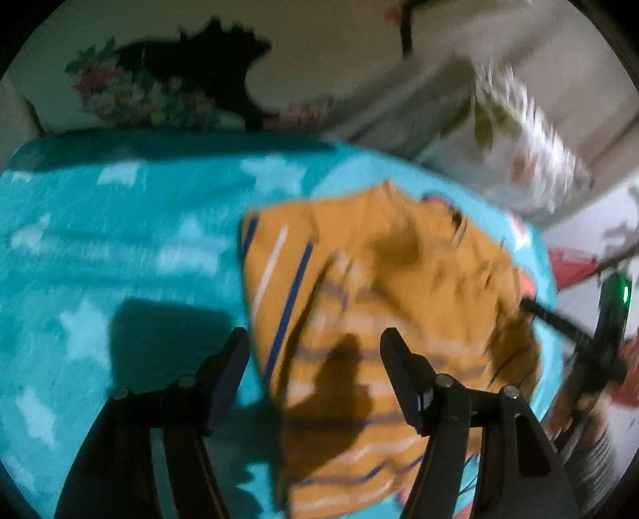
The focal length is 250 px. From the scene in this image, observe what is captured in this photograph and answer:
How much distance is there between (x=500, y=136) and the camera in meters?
0.21

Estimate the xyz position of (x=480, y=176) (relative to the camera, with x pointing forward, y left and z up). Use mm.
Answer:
(300, -254, 140)

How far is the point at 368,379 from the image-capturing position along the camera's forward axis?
0.461 feet

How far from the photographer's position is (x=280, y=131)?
0.678ft

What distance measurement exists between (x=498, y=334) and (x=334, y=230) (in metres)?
0.23

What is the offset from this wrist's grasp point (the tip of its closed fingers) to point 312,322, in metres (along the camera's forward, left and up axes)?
(0.013, 0.002, 0.002)

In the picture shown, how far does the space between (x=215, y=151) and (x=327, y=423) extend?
0.738 feet

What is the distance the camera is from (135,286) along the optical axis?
13.1 cm

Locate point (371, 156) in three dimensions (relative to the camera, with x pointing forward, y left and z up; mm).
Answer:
(271, -66, 133)

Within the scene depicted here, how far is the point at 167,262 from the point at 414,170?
308 millimetres

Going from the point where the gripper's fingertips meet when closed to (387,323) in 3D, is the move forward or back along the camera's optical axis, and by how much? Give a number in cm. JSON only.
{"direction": "forward", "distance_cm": 3.7}

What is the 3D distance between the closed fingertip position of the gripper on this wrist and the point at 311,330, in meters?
0.01

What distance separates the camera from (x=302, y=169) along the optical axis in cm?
22.0

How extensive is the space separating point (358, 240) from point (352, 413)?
129 mm

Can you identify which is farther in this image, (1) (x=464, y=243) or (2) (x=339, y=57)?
(1) (x=464, y=243)

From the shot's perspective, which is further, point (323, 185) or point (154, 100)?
point (323, 185)

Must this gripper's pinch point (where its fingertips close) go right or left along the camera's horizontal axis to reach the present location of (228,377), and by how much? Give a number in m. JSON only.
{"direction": "left", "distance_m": 0.033}

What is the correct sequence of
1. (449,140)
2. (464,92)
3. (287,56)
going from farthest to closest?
1. (449,140)
2. (464,92)
3. (287,56)

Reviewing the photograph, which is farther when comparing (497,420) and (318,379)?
(318,379)

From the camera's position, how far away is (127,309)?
12.5 centimetres

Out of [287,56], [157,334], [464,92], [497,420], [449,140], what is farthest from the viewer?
[449,140]

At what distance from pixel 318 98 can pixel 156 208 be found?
0.16m

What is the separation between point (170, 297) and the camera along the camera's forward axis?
0.14 meters

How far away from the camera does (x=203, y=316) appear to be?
0.15m

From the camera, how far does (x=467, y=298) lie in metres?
0.22

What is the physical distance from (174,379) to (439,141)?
1.234ft

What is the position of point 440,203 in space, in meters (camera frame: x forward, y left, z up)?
(0.293, -0.167, 0.086)
